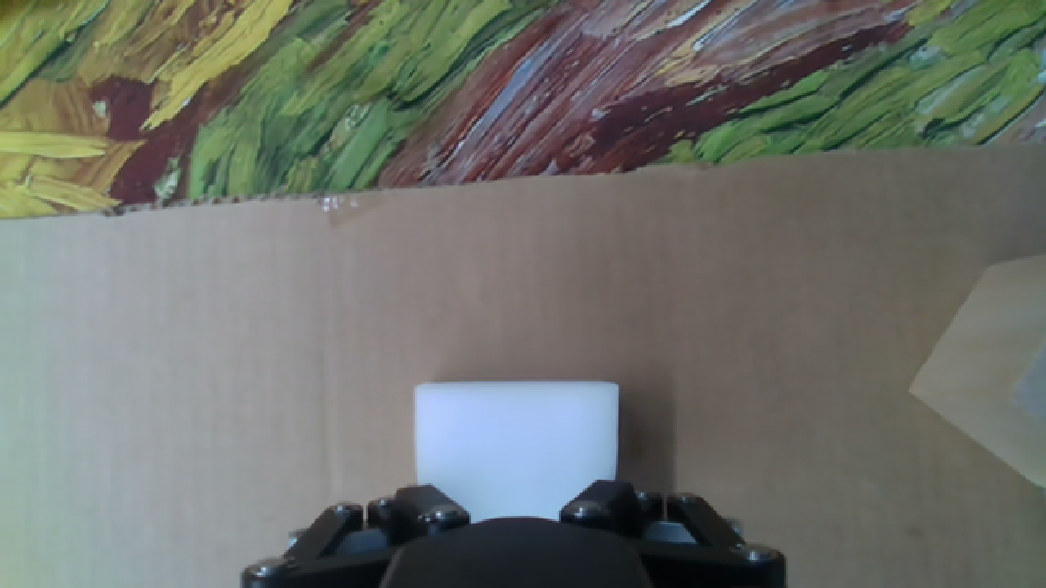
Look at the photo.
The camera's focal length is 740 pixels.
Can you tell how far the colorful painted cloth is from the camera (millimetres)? 293 millimetres
